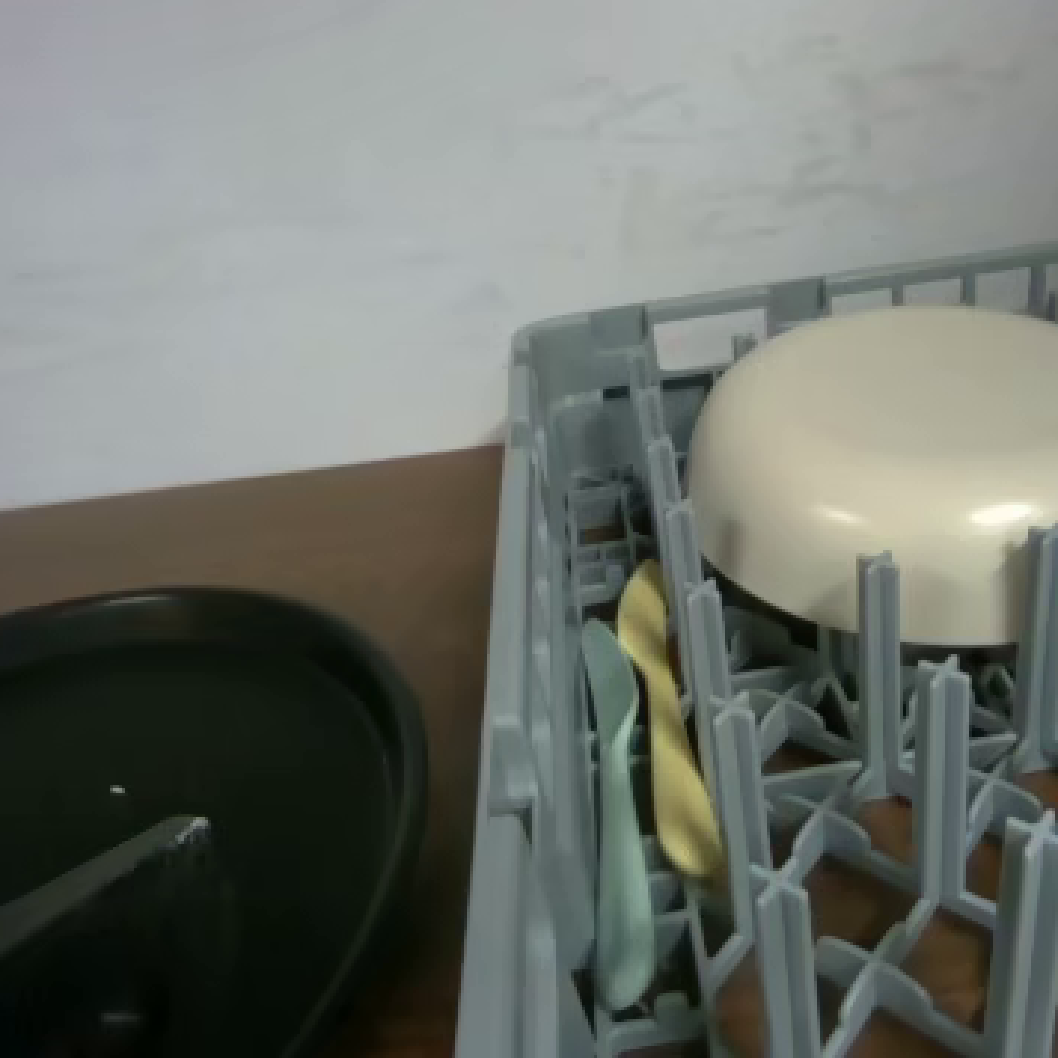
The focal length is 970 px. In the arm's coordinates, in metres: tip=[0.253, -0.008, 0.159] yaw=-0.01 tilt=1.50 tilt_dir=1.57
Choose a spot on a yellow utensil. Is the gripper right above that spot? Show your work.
Yellow utensil: pixel (685, 806)
Going straight down, the gripper lands: below the picture
Gap right in the picture ≈ -0.015 m
Gap up in the picture ≈ 0.148 m
Picture right, in the arm's axes = (cos(yaw), sin(yaw)) = (cos(-0.01), sin(-0.01)) = (1.000, -0.010)
Picture up, in the arm's axes = (-sin(yaw), cos(yaw)) = (0.010, 1.000)
Move = gap right * picture right + gap up * picture up = -0.015 * (1.000, -0.010) + 0.148 * (0.010, 1.000) = (-0.014, 0.148) m
Target = tip + move = (0.253, -0.008) + (-0.014, 0.148) = (0.239, 0.140) m
Distance to move = sqrt((-0.014)^2 + 0.148^2) = 0.149 m
Lined up (within 0.02 m)? 0.149 >= 0.02, so no
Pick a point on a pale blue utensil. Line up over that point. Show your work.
Pale blue utensil: pixel (625, 913)
Going straight down, the gripper lands: below the picture
Gap right in the picture ≈ -0.032 m
Gap up in the picture ≈ 0.112 m
Picture right, in the arm's axes = (cos(yaw), sin(yaw)) = (cos(-0.01), sin(-0.01)) = (1.000, -0.010)
Picture up, in the arm's axes = (-sin(yaw), cos(yaw)) = (0.010, 1.000)
Move = gap right * picture right + gap up * picture up = -0.032 * (1.000, -0.010) + 0.112 * (0.010, 1.000) = (-0.031, 0.112) m
Target = tip + move = (0.253, -0.008) + (-0.031, 0.112) = (0.222, 0.104) m
Distance to move = sqrt((-0.031)^2 + 0.112^2) = 0.116 m
Already lined up (within 0.02 m)? 0.116 >= 0.02, so no
